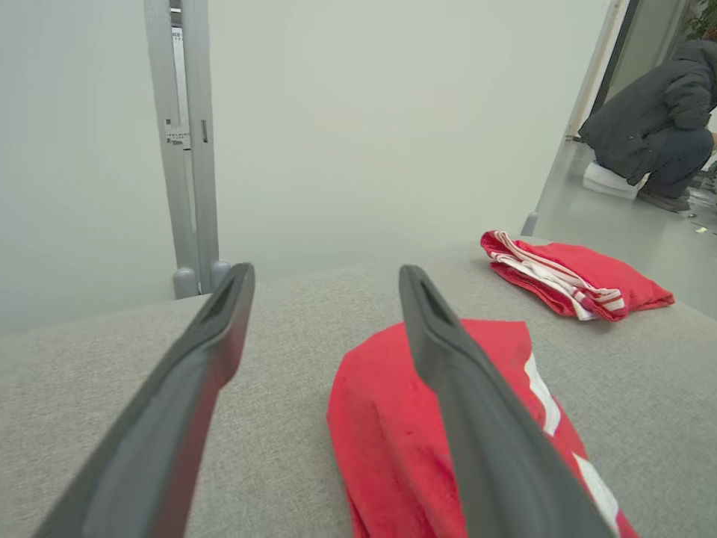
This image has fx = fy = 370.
Prompt: Tell which is farther away: the spot at (x=355, y=135) or the spot at (x=366, y=344). Tell me briefly.
Response: The spot at (x=355, y=135).

Prompt: Could you estimate how far the spot at (x=20, y=370) is from the camera? Tell me briefly.
Response: The depth is 0.257 m.

Prompt: Which one is closer up, the spot at (x=682, y=187) or the spot at (x=253, y=451)? Tell me briefly.
Response: Closer: the spot at (x=253, y=451)

